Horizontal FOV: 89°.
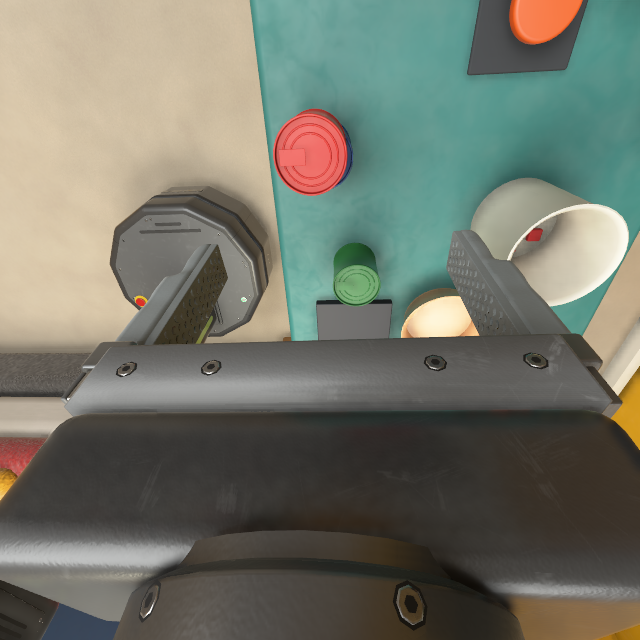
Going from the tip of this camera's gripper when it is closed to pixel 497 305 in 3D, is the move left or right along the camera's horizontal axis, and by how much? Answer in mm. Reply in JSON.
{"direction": "right", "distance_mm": 52}

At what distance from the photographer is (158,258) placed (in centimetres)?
107.0

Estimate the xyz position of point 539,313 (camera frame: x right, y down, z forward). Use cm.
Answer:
(6.7, -0.2, 9.9)

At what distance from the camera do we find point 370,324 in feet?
1.890

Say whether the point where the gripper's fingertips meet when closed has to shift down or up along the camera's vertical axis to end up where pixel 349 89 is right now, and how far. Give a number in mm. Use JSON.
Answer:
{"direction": "up", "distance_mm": 246}

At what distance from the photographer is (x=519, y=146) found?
419 mm

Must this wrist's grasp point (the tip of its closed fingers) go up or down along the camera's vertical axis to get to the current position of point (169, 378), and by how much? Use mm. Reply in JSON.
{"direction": "down", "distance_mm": 45}

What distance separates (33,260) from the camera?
1392 mm

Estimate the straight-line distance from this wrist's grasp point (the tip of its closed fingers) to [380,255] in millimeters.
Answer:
372

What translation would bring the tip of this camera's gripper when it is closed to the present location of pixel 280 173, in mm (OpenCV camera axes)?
(-44, -106, 146)

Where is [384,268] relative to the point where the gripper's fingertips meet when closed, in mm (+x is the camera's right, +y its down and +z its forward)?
(98, -52, 367)

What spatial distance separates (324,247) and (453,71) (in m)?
0.265

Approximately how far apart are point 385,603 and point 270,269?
4.173 feet

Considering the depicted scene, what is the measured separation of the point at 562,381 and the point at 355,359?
0.041m

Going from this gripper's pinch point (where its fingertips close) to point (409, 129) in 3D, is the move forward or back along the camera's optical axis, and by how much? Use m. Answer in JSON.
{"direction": "forward", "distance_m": 0.253}

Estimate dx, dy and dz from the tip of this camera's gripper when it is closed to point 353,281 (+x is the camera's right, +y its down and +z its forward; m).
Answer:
(0.041, -0.023, 0.300)

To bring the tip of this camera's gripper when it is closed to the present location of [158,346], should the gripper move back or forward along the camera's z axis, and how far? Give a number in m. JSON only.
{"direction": "back", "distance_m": 0.078}

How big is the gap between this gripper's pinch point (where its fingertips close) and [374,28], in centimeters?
35.5

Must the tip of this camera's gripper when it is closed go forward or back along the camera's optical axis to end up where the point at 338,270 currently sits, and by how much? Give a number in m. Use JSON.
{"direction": "forward", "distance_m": 0.297}

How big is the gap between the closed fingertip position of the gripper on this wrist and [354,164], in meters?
0.334
